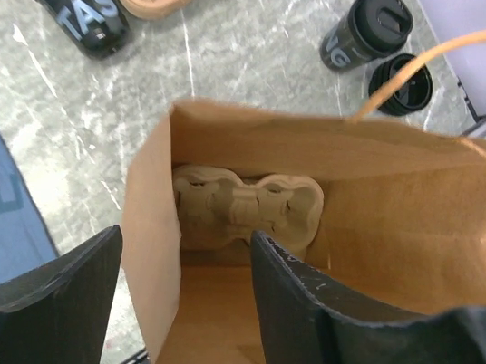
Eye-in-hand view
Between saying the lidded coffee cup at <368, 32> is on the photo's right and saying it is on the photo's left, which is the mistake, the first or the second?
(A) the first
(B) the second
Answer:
B
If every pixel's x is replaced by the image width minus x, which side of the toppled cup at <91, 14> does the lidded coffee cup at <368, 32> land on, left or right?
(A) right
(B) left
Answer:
B
